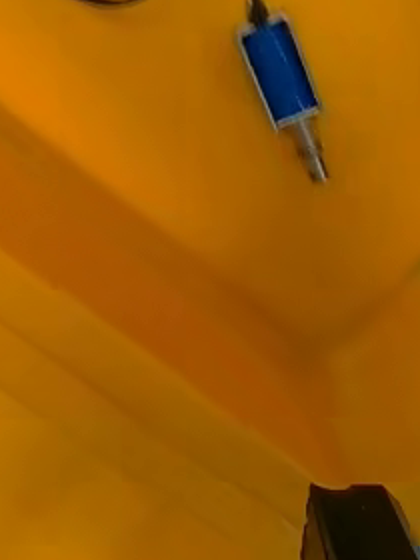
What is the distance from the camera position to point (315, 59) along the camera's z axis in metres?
0.223

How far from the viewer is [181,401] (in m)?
0.198

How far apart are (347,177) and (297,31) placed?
48 mm

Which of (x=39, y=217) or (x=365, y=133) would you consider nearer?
(x=39, y=217)

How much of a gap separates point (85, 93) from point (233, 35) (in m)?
0.046

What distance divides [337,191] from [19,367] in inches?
4.37

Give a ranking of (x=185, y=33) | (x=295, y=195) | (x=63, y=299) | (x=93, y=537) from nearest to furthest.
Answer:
1. (x=63, y=299)
2. (x=185, y=33)
3. (x=295, y=195)
4. (x=93, y=537)

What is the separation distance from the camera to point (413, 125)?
0.235 metres

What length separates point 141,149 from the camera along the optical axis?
0.232m

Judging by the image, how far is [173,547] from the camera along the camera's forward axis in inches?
11.31

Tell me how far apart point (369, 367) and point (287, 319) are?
0.094 ft

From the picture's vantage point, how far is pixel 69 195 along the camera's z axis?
22.0 cm

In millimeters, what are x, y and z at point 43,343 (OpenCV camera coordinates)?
(-39, 14, 188)

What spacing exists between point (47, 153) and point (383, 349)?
0.390ft

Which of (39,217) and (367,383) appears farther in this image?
(367,383)

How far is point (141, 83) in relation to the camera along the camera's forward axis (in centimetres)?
22.3

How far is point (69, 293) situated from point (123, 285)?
2.5 centimetres

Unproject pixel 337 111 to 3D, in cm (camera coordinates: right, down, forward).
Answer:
(3.7, -5.0, 23.2)

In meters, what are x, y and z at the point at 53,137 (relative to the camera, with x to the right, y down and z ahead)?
(-0.047, -0.042, 0.228)

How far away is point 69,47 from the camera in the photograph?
21.6 cm

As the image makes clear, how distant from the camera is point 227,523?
217 mm

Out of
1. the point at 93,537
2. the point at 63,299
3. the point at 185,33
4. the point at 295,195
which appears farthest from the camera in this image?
the point at 93,537
